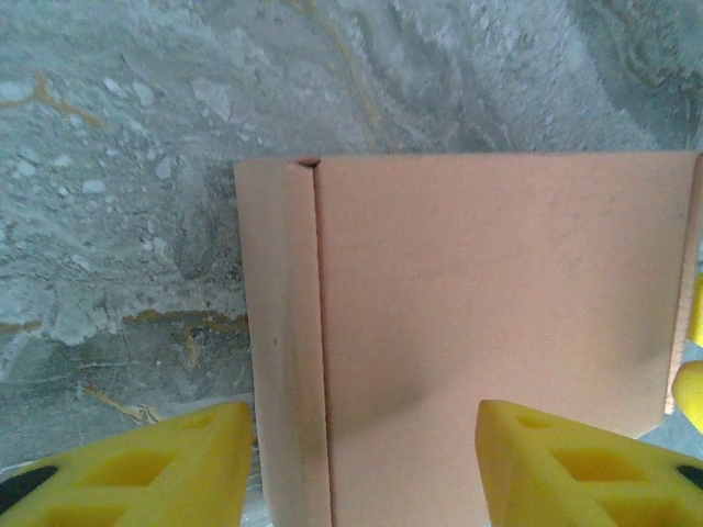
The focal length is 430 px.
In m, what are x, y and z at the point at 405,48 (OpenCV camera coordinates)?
(0.015, -0.064, 0.128)

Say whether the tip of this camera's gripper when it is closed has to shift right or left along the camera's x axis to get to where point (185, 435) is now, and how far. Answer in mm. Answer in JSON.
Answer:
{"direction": "left", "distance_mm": 31}

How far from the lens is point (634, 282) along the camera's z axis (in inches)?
5.41

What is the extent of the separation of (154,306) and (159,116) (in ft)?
0.151

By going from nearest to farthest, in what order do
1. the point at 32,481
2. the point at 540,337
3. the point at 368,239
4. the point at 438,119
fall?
the point at 32,481
the point at 368,239
the point at 540,337
the point at 438,119

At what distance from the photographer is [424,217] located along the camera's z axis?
0.291ft

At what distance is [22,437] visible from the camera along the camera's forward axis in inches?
3.89

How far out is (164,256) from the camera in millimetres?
107

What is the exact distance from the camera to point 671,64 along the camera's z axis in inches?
7.67

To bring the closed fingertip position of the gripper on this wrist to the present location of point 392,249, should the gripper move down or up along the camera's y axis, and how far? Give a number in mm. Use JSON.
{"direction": "up", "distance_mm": 38}

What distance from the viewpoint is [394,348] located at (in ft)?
0.298

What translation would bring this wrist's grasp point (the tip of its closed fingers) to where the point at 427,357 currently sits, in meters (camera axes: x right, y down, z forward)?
(0.014, -0.014, 0.003)

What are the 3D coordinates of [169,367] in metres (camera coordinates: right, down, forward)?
(-0.049, 0.027, 0.112)

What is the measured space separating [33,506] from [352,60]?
0.385 feet

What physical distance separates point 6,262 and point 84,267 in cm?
1.4

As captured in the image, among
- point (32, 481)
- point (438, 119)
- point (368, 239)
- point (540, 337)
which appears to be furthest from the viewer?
point (438, 119)

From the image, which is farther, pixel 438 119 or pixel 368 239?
pixel 438 119

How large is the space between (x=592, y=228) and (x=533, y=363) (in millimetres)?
42

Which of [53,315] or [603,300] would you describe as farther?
[603,300]

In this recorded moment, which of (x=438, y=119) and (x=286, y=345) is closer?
(x=286, y=345)

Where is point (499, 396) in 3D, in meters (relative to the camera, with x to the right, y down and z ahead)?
(0.037, 0.034, 0.111)

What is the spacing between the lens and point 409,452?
0.321 ft

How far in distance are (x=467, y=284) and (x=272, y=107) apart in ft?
0.221

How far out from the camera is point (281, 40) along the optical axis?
0.111 metres

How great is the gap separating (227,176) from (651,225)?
131 millimetres

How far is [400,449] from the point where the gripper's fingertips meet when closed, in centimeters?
1.1

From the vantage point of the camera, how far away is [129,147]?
0.324 feet
